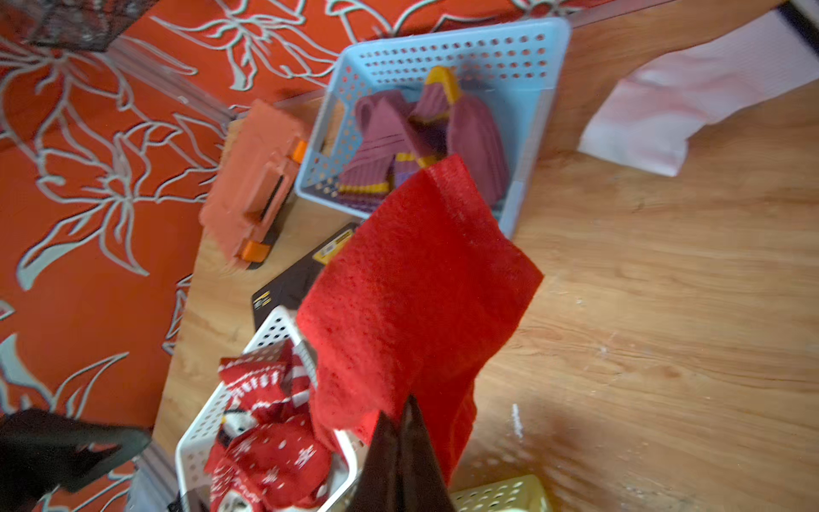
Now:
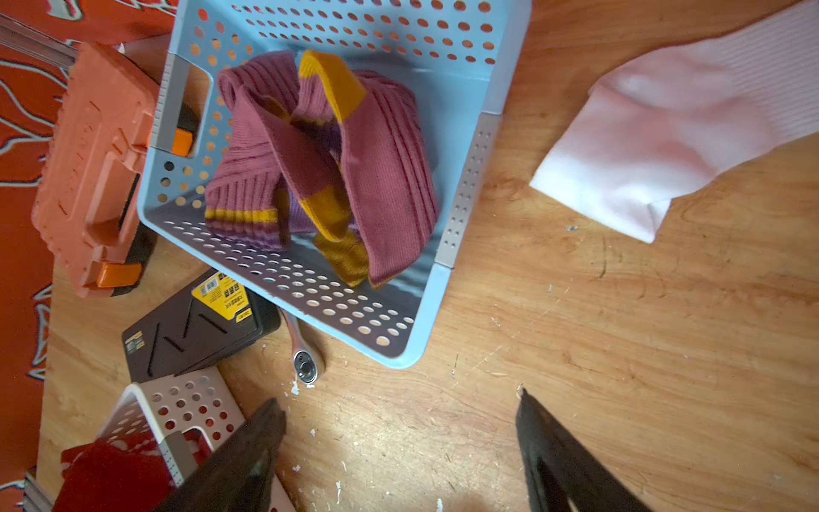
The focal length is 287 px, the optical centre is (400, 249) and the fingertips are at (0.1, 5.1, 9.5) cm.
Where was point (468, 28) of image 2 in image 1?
[528, 53]
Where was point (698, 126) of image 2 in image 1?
[699, 94]
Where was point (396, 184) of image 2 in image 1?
[480, 151]
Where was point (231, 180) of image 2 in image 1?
[361, 163]
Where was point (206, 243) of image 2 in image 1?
[343, 202]
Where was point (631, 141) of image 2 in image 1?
[649, 106]
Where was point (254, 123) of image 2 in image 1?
[385, 122]
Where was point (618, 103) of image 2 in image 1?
[637, 86]
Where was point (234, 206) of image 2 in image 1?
[359, 182]
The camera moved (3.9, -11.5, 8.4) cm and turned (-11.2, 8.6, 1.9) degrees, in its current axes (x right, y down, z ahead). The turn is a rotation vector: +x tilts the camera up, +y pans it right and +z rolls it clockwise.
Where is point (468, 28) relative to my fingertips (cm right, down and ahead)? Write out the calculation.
In image 1: (528, 53)
Lens distortion: small, but non-square pixels can throw off triangulation
Estimated depth ≈ 18.7 cm
Right of the camera ≈ 4.4 cm
Down from the camera ≈ -13.4 cm
Offset = (right, down, depth) - fingertips = (4.4, -13.4, 18.7) - (0.1, 5.1, 9.5) = (4.3, -18.5, 9.2) cm
Is that point where the fingertips would close? no
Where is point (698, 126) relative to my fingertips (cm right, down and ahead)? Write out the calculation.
In image 1: (699, 94)
Lens distortion: small, but non-square pixels can throw off triangulation
Estimated depth ≈ 17.1 cm
Right of the camera ≈ 17.9 cm
Down from the camera ≈ -6.8 cm
Offset = (right, down, depth) - fingertips = (17.9, -6.8, 17.1) - (0.1, 5.1, 9.5) = (17.8, -11.9, 7.6) cm
Is that point where the fingertips would close? no
